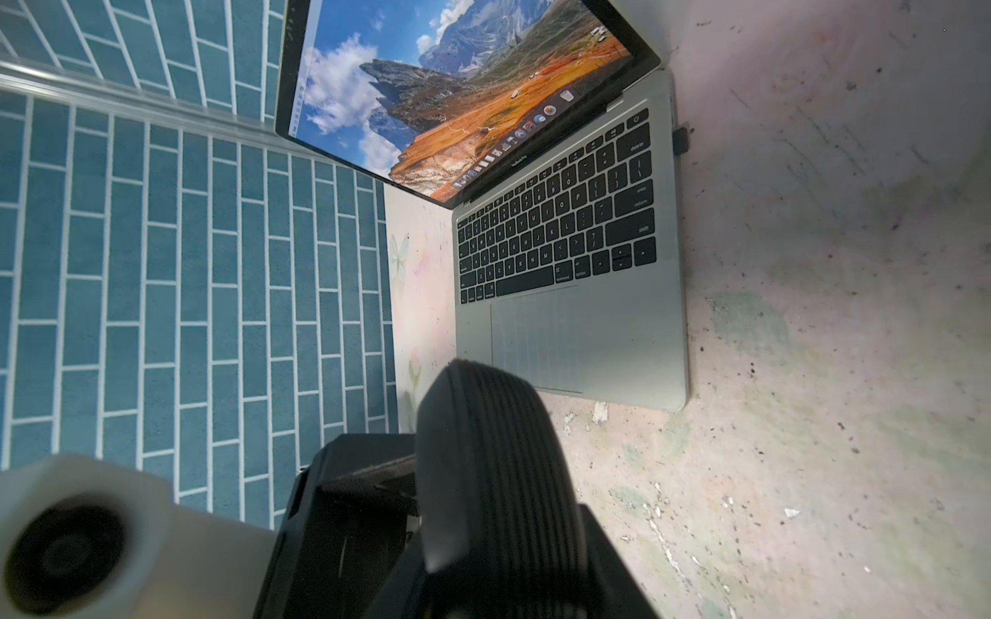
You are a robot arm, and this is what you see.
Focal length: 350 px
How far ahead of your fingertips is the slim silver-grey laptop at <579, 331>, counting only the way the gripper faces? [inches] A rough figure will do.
8 in.

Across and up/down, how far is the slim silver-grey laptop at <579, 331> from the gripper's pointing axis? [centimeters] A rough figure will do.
Right: 7 cm, then down: 5 cm.

